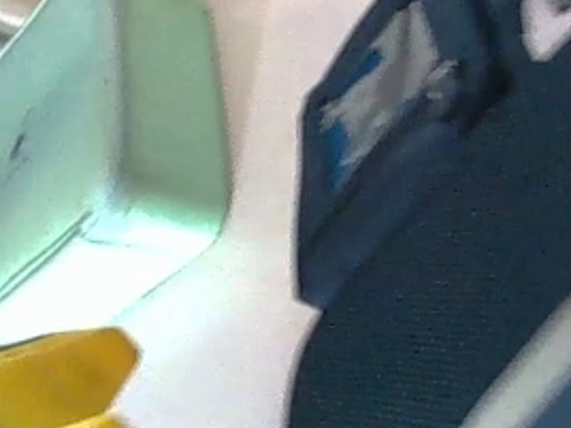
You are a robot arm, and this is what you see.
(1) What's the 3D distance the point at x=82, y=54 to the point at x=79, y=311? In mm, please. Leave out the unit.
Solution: 187
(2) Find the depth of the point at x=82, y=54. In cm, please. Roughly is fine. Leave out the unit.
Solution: 60
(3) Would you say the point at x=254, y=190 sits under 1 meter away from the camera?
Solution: Yes
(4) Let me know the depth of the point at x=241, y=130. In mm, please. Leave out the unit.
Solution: 590
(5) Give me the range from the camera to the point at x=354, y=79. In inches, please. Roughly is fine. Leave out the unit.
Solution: 16
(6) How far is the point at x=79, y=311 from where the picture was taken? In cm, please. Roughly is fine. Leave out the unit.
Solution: 64
